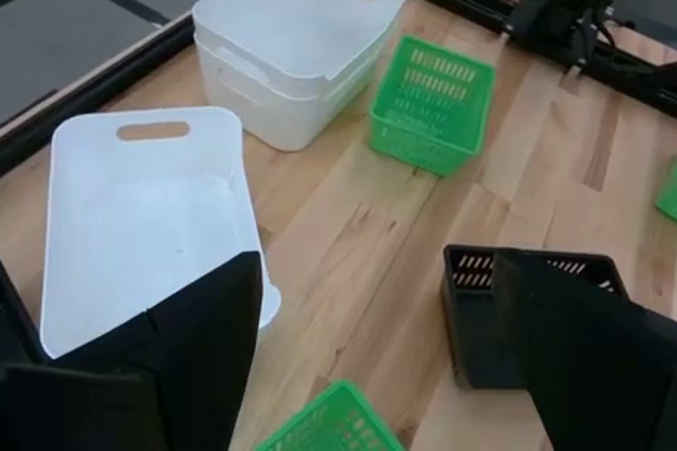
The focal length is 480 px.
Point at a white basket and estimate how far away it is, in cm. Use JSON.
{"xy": [293, 26], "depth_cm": 44.1}
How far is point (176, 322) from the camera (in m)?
0.071
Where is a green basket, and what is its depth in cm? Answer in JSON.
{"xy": [433, 100], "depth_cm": 58.3}
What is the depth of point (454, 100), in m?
0.578
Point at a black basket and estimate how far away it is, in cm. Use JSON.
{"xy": [482, 359], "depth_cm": 39.6}
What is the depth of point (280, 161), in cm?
48.4
